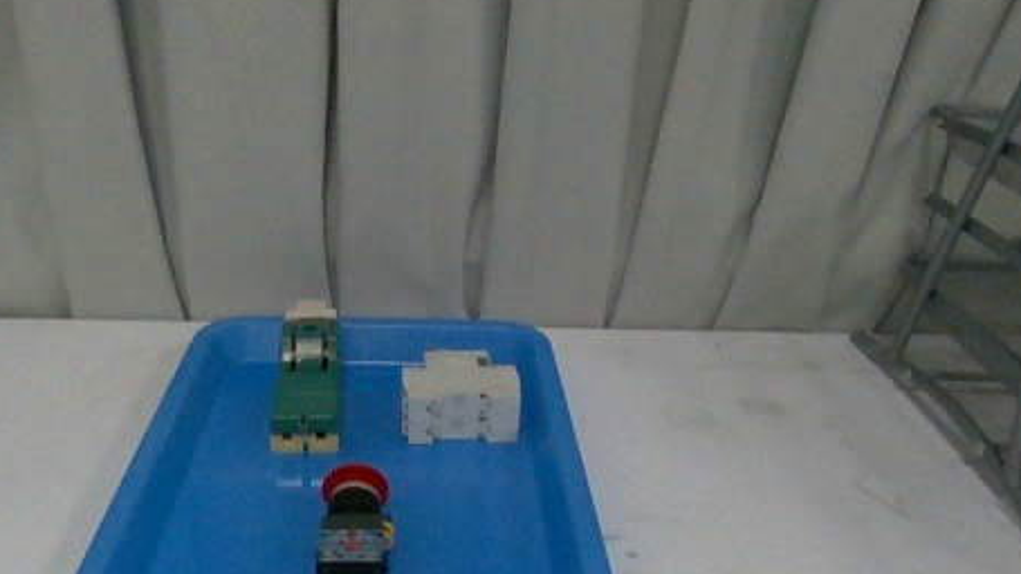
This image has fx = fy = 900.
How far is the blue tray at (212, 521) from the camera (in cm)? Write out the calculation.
Actual span ≈ 26.0 cm
Edge pixels: (125, 473), (587, 487)
Span in the image = sqrt((587 - 125)^2 + (487 - 473)^2) = 462 px
Depth = focal length * actual span / span in the image = 900 * 26.0 / 462 = 50.6 cm
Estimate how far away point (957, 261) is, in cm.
64.6
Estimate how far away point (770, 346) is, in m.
0.724
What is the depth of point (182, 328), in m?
0.727
